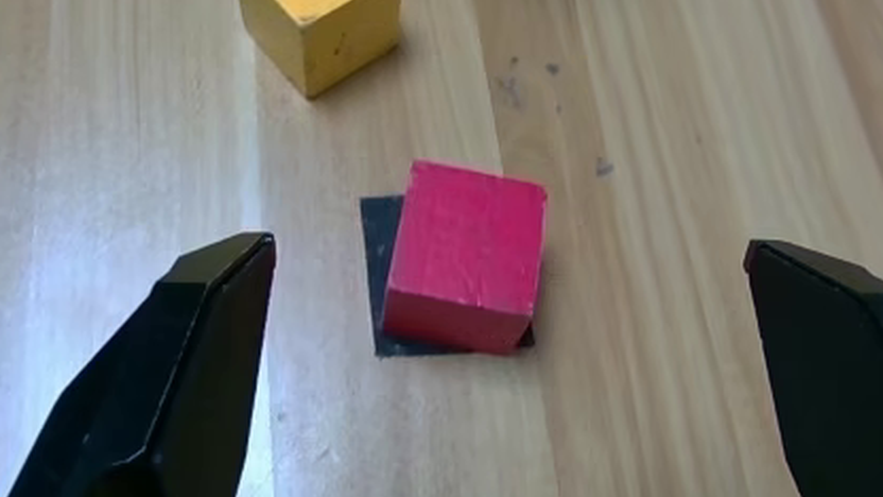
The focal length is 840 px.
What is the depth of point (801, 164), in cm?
30.8
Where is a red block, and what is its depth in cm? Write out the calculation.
Pixel: (474, 226)
Edge pixels: (450, 344), (484, 175)
Size in pixels = √((484 - 450)² + (344 - 175)²) = 172 px
Physical size ≈ 5.2 cm
Depth = focal length · physical size / size in pixels = 840 · 5.2 / 172 = 25.4 cm
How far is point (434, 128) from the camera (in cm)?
29.6
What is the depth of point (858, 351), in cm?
9.7
